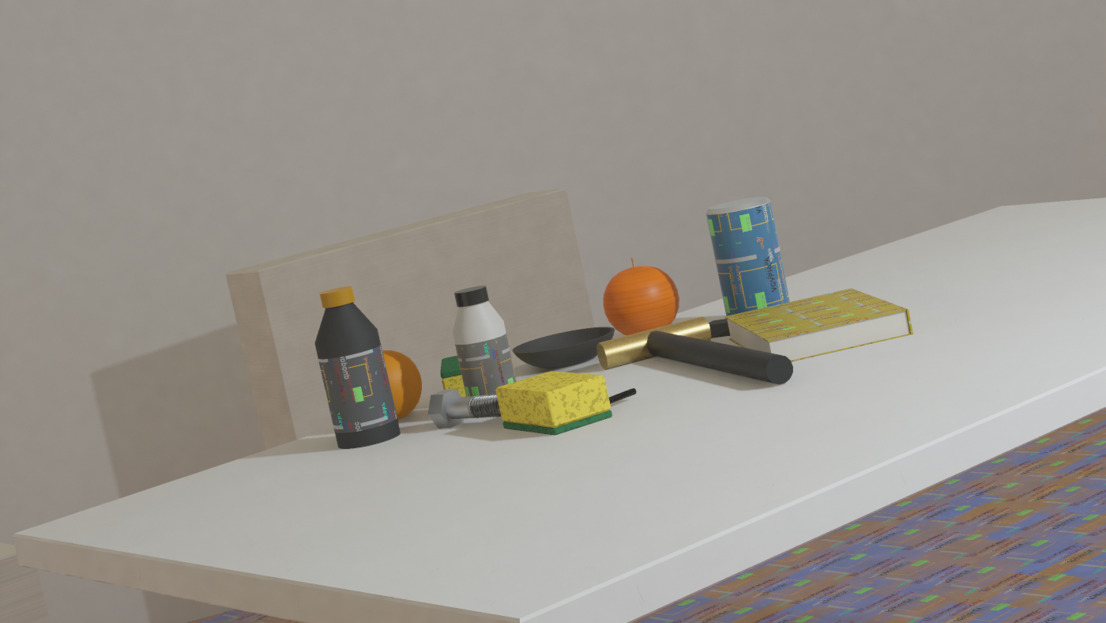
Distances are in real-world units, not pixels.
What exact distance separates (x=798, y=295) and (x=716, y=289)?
2727 millimetres

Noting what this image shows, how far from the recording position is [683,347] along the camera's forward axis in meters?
1.82

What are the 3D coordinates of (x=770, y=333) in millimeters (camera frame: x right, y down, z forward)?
(195, 20, 1773)

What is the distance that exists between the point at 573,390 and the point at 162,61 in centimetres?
300.1

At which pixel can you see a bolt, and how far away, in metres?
(460, 408), 1.755 metres

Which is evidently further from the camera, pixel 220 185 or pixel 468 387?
pixel 220 185

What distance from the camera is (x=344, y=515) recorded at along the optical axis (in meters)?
1.50

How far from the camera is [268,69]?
450.5 centimetres

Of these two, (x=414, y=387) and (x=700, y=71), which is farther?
(x=700, y=71)

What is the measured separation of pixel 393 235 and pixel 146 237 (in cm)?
91.5

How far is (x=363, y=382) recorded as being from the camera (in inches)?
69.26

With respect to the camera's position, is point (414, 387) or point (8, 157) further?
point (8, 157)

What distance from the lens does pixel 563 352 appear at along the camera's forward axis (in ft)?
6.37

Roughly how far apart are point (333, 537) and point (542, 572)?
0.26 m

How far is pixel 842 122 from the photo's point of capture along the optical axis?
16.100 feet

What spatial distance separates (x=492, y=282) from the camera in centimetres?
391.6

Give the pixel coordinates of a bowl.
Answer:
[563, 348]

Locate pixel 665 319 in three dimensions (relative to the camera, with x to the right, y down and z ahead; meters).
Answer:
(0.116, 0.008, 2.033)

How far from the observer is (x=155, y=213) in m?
4.46
